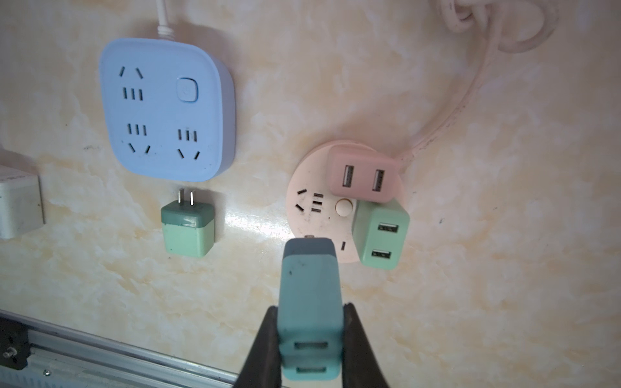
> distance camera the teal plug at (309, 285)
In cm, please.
8.9 centimetres
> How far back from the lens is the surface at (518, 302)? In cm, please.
23.0 centimetres
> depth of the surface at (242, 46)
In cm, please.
18.1 centimetres
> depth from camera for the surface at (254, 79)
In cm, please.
18.7 centimetres
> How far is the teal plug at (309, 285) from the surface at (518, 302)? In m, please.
0.273 metres
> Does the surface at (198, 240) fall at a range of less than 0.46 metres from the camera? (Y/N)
Y
